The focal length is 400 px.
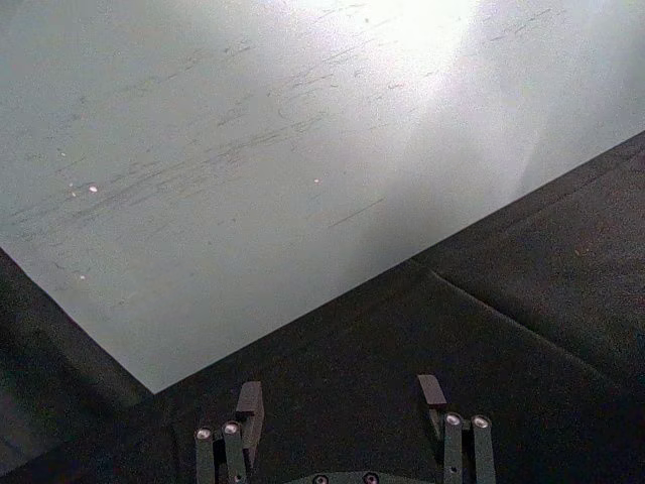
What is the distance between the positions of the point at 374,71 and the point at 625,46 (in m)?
0.587

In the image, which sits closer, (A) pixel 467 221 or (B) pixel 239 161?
(B) pixel 239 161

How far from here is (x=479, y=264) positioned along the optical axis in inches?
15.35

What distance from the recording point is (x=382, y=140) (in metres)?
0.716

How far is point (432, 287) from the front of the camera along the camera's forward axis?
0.385 metres

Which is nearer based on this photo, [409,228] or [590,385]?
[590,385]

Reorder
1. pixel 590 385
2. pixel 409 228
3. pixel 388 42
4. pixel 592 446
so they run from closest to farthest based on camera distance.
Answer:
pixel 592 446 < pixel 590 385 < pixel 388 42 < pixel 409 228

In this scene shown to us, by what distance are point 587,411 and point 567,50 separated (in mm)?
798

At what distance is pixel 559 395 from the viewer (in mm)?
254

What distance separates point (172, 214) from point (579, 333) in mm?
563

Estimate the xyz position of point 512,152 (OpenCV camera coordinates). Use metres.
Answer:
(0.393, -0.174, 0.823)

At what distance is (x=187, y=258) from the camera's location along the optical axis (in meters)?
0.666

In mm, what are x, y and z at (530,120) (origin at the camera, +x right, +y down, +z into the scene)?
(426, -238, 812)

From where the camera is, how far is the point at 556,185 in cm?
46.7

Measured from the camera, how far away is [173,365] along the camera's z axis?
720 mm

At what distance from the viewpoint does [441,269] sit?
405mm

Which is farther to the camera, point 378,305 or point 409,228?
point 409,228

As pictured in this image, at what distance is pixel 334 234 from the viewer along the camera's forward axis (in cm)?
74.2

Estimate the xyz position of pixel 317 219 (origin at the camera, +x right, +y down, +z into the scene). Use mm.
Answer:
(-11, -31, 721)

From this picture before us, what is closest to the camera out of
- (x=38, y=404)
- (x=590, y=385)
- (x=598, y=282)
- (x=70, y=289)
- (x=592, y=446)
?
(x=592, y=446)

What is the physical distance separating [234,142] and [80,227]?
0.267m

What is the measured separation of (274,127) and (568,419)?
549 millimetres

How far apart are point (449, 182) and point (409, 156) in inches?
4.36
